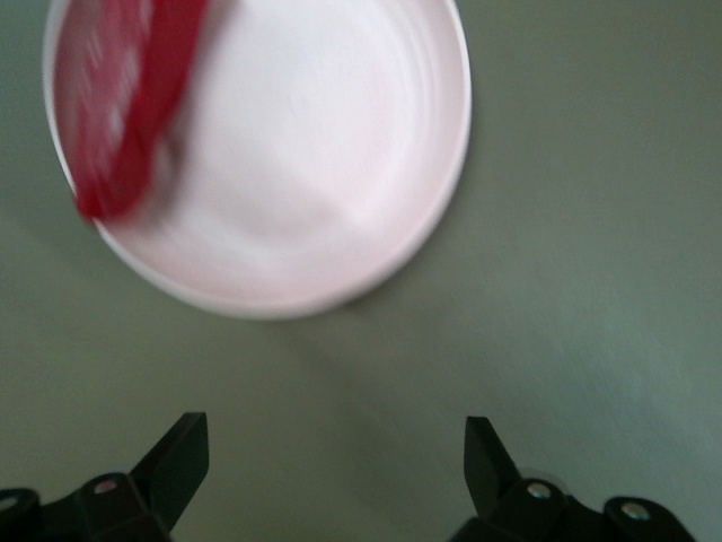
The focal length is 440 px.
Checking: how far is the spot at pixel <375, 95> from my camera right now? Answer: about 8.4 in
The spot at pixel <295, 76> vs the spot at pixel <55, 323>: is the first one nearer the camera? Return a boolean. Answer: true
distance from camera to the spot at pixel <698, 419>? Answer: about 9.4 in
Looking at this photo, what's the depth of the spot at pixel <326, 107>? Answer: about 8.5 in
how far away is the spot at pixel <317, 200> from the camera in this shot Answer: about 8.8 in
